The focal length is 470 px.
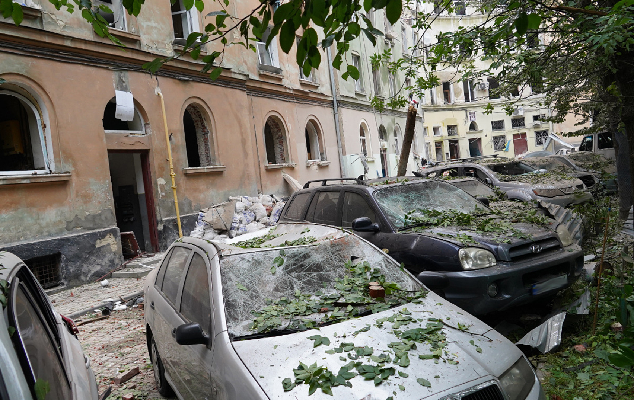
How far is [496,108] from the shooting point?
4071cm

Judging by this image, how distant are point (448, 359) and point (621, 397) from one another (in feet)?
4.88

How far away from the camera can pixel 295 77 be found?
1846 cm

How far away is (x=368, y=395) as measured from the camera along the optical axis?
2414mm

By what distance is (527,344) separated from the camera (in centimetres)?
414

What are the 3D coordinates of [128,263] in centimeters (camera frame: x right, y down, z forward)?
(-440, 149, 1097)

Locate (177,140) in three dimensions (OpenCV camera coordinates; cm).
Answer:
(-380, -161, 1271)

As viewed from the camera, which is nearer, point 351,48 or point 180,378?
point 180,378

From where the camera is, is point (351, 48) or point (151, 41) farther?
point (351, 48)

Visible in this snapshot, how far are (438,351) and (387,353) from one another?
12.2 inches

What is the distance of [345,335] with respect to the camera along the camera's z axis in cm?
294

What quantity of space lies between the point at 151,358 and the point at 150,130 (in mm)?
8422

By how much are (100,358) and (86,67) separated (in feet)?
24.2

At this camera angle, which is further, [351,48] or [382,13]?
[382,13]

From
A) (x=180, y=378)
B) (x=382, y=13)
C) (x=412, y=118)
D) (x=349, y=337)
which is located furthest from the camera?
(x=382, y=13)

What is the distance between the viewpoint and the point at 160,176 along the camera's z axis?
1215cm

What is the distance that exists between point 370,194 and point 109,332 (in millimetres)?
4362

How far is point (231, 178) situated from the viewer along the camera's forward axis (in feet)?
47.3

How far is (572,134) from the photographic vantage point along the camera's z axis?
1293cm

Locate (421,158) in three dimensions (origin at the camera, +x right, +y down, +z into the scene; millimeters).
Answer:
(6628, -2643, 29396)

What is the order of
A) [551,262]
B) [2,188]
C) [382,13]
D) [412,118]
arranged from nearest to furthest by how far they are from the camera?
[551,262] → [2,188] → [412,118] → [382,13]

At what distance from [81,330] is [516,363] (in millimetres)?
6472

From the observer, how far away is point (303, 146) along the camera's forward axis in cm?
1860
